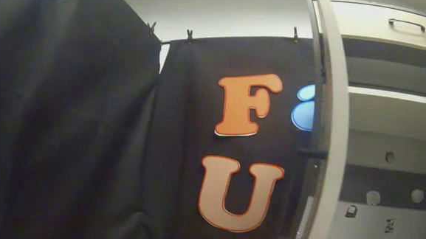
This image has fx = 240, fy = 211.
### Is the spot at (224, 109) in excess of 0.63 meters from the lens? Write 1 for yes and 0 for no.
1

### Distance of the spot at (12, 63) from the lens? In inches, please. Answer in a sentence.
The distance from the camera to the spot at (12, 63) is 15.4 inches.

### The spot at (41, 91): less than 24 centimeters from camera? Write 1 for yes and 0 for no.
0

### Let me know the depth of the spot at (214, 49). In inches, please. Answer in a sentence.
The distance between the lens and the spot at (214, 49) is 46.2 inches.

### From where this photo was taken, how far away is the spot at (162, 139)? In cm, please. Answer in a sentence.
From the viewpoint of this photo, the spot at (162, 139) is 100.7 centimeters away.

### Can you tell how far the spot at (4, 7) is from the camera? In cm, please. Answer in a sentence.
In this image, the depth of the spot at (4, 7) is roughly 33.6 centimeters.

